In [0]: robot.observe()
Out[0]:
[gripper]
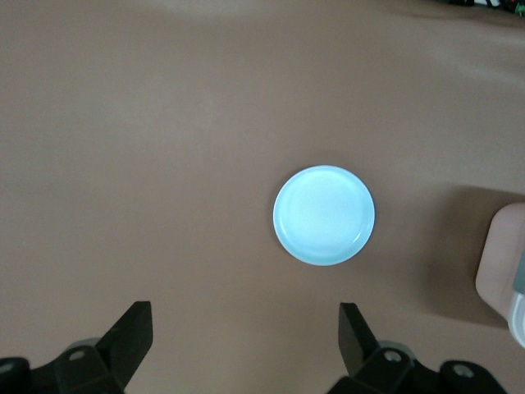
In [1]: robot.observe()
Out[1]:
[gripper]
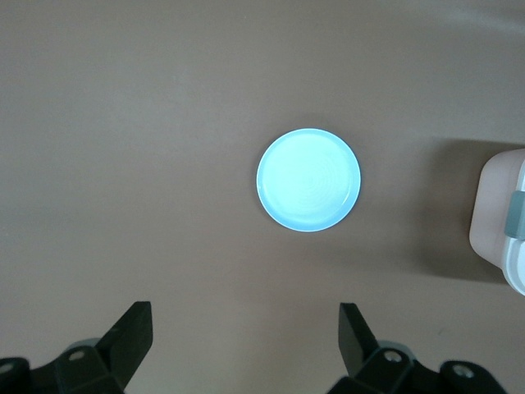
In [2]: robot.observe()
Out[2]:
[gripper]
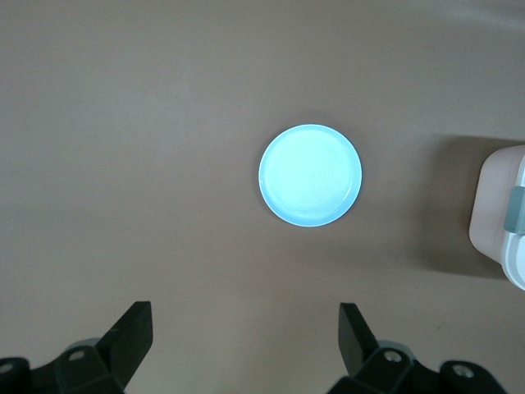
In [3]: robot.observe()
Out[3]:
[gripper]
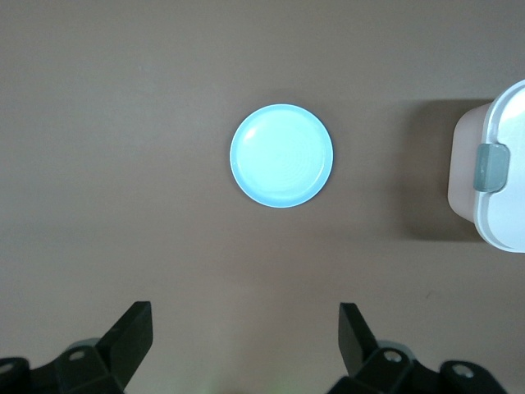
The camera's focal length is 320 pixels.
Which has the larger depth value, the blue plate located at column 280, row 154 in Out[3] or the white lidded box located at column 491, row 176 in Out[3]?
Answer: blue plate
